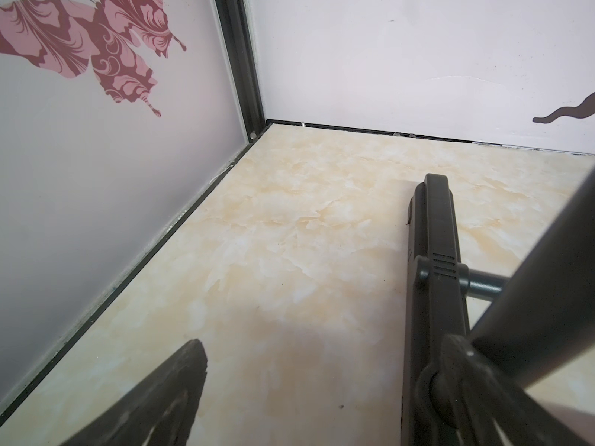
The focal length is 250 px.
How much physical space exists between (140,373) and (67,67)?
24.0cm

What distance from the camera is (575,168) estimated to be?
292 millimetres

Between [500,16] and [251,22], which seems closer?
[500,16]

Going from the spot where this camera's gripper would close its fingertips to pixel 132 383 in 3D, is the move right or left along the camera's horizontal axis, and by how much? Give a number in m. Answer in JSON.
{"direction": "left", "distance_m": 0.117}

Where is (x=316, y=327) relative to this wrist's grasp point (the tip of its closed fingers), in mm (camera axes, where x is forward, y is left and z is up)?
(92, -6, -26)

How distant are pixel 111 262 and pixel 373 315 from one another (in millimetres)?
278

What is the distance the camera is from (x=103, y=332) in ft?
0.677

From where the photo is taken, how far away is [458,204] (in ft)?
0.868

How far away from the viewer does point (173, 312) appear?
21.2cm

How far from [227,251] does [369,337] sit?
147 millimetres

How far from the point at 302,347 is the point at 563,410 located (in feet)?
0.545

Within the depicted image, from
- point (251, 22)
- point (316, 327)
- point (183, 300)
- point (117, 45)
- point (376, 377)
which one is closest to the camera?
point (376, 377)

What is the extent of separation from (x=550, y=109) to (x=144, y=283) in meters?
0.543

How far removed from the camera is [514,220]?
243 millimetres

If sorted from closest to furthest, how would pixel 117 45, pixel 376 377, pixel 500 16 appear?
pixel 376 377
pixel 117 45
pixel 500 16

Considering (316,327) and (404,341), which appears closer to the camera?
(404,341)

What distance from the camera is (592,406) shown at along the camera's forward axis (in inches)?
5.53

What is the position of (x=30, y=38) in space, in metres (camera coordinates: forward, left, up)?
(0.204, 0.200, 0.131)

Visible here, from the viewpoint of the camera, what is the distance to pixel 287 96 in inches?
17.24

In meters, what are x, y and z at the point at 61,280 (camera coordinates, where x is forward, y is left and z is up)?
(0.256, 0.217, -0.050)

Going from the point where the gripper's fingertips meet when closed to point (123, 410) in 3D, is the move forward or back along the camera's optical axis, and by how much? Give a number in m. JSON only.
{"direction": "back", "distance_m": 0.028}

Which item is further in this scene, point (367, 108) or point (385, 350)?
point (367, 108)

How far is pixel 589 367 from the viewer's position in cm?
15.3

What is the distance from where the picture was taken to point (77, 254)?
0.263 meters

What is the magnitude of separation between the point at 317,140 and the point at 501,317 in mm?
348

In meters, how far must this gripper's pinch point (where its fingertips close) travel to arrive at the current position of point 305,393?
0.085

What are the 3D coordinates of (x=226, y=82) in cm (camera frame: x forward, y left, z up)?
(40.7, 11.2, 21.2)
